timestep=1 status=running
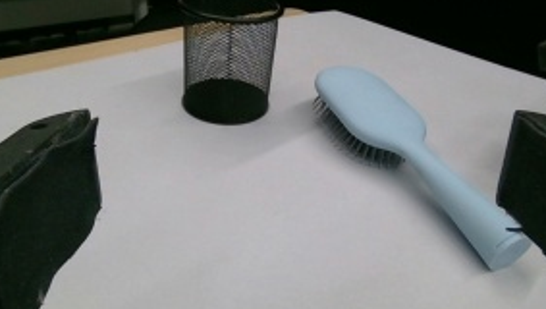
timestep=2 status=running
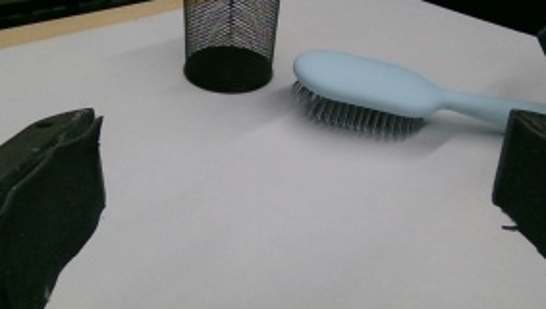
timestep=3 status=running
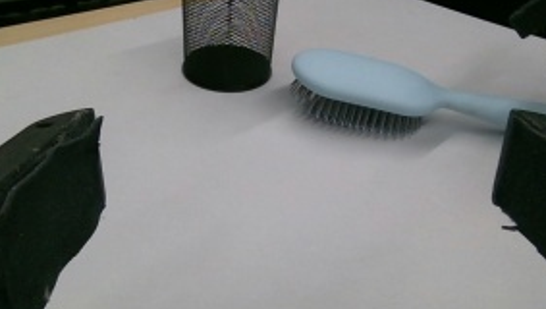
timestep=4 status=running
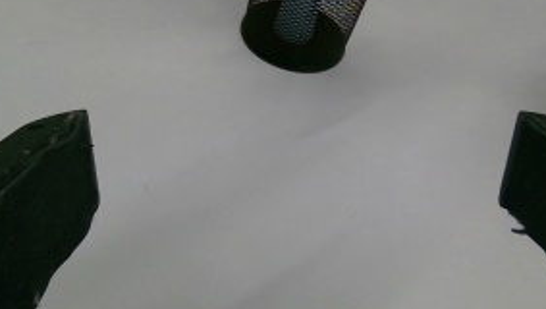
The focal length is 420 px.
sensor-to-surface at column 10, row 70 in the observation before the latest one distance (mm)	357
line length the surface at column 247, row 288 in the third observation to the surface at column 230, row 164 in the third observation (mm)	96
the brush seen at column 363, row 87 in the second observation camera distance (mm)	317
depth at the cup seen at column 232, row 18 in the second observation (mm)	318
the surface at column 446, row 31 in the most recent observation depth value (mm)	384
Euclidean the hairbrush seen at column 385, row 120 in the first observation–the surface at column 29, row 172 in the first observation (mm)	298
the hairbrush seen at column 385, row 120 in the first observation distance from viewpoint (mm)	335
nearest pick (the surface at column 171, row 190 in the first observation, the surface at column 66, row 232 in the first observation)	surface at column 66, row 232 in the first observation
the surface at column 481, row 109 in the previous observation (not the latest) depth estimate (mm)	330
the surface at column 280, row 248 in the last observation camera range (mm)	215
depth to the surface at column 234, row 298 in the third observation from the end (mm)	212
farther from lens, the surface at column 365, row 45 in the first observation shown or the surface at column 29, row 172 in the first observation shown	surface at column 365, row 45 in the first observation shown
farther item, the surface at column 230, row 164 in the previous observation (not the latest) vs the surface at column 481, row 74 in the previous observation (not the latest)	surface at column 481, row 74 in the previous observation (not the latest)
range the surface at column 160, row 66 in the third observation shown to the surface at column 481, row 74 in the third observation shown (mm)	332
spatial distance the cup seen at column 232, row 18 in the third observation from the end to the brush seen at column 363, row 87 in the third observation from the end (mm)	114
